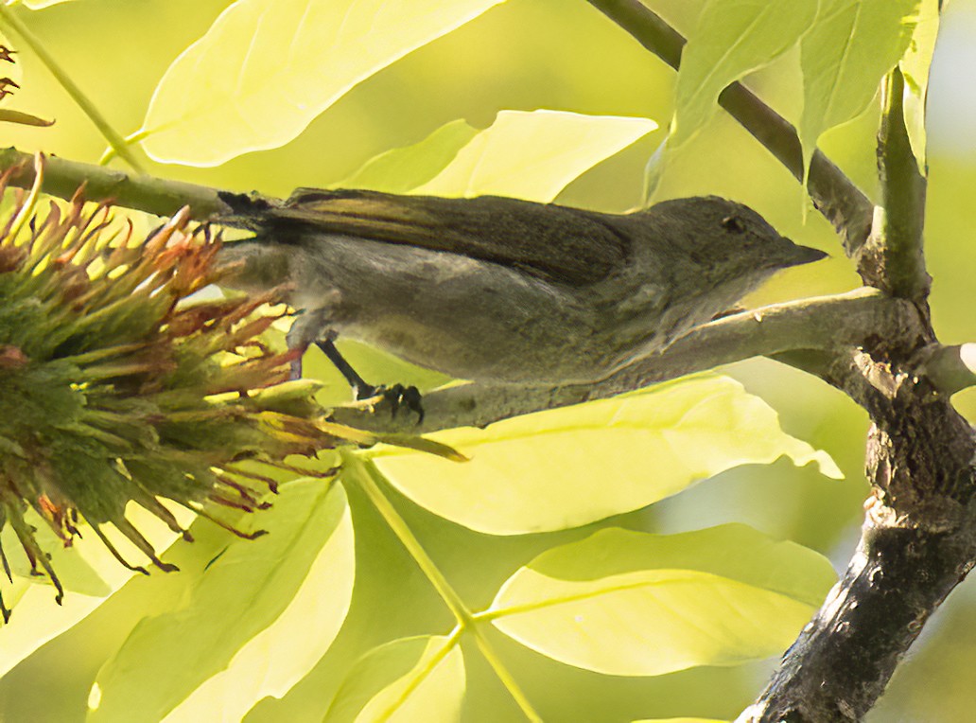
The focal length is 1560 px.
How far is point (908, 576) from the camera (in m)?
0.28
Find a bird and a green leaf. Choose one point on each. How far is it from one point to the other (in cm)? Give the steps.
Bird: pixel (500, 276), depth ≈ 27.3 cm
Green leaf: pixel (595, 455), depth ≈ 28.7 cm
Difference across the image ≈ 3.6 cm
Depth difference = 28.7 − 27.3 = 1.4 cm
Distance = √(difference across the image² + depth difference²) = √(3.6² + 1.4²) = 3.9 cm
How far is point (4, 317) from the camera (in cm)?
20.9
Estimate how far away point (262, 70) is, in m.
0.26
